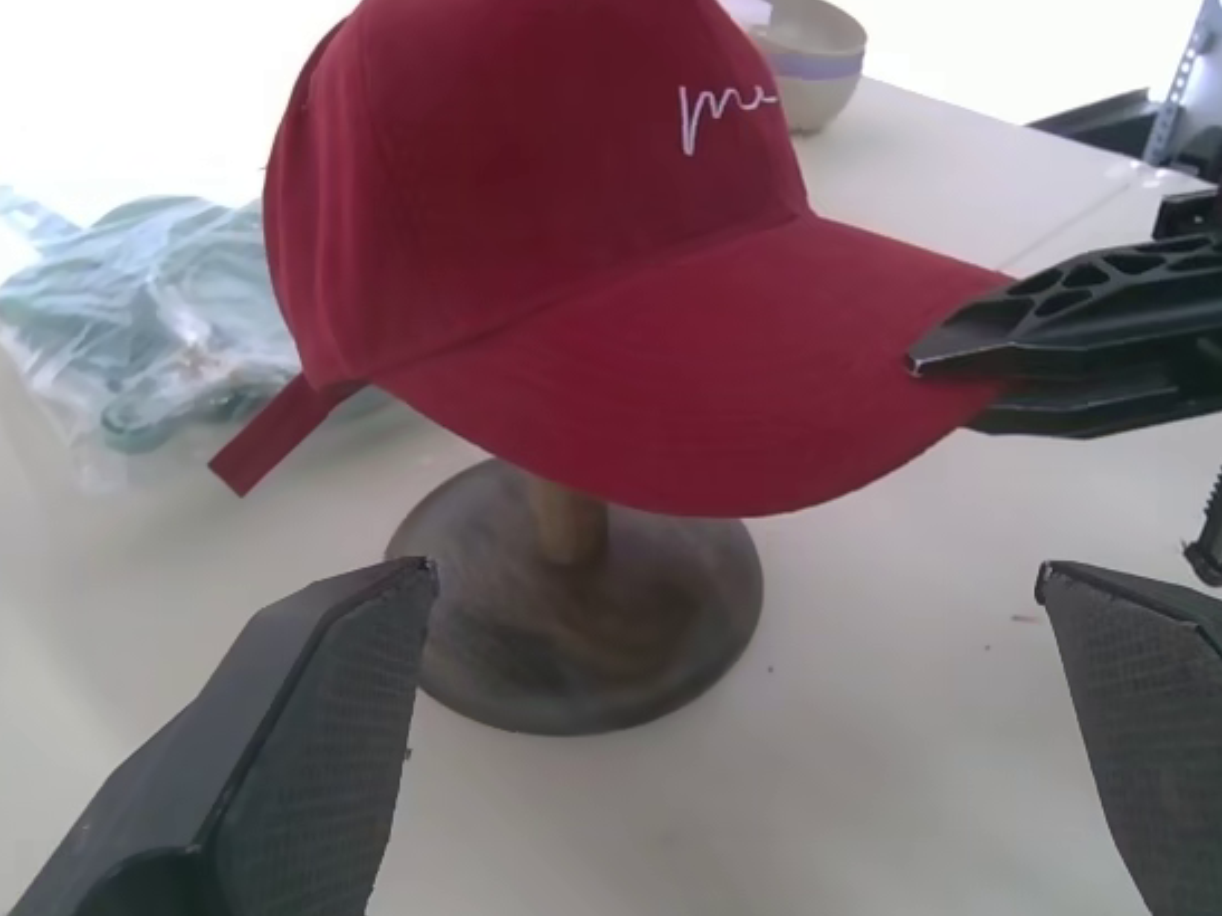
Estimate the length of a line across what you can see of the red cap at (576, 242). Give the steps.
Physical size ≈ 17.5 cm
Edge pixels: (266, 226), (957, 262)
Size in the image = √((957 - 266)² + (262 - 226)²) = 692 px
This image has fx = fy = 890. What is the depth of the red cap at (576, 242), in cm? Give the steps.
Depth = focal length × physical size / size in the image = 890 × 17.5 / 692 = 22.5 cm
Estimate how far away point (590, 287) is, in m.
0.211
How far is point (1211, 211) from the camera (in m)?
0.179
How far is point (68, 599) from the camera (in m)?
0.334
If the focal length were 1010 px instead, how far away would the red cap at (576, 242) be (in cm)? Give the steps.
Depth = focal length × physical size / size in the image = 1010 × 17.5 / 692 = 25.5 cm
